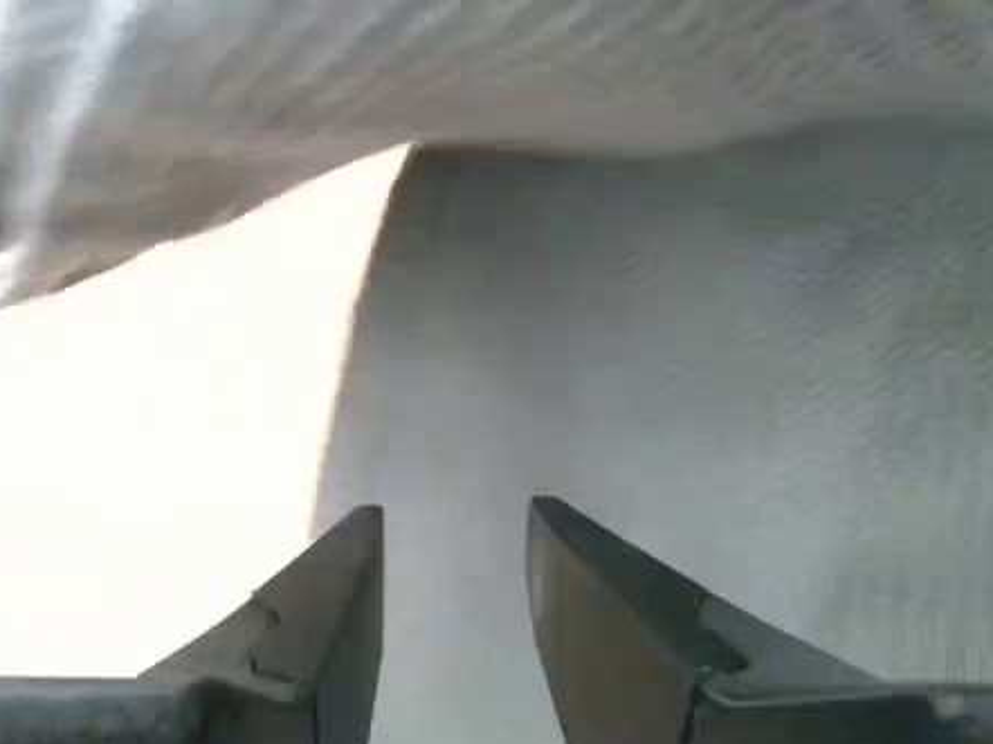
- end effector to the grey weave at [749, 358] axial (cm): 5.9
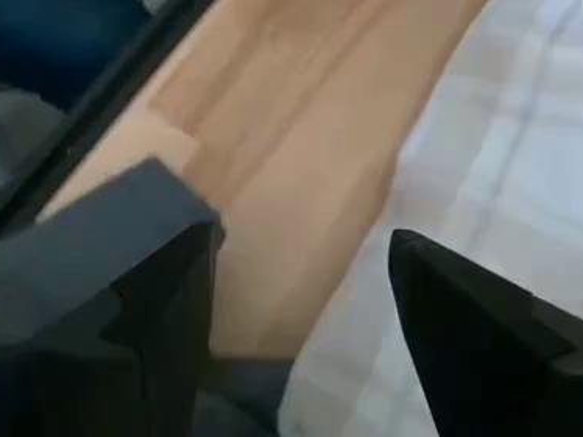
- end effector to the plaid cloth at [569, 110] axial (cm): 8.8
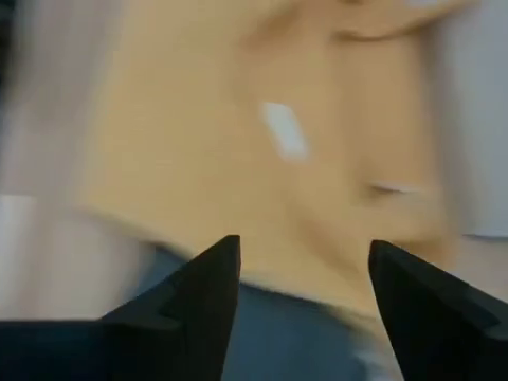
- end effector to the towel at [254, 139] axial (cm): 21.6
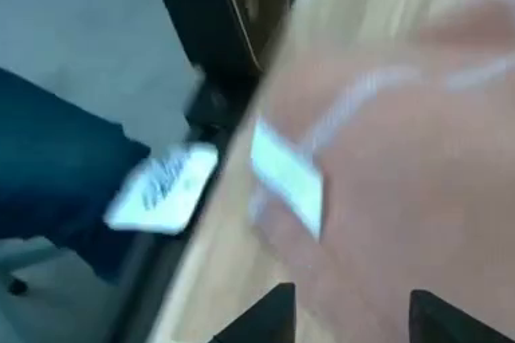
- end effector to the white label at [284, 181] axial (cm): 6.2
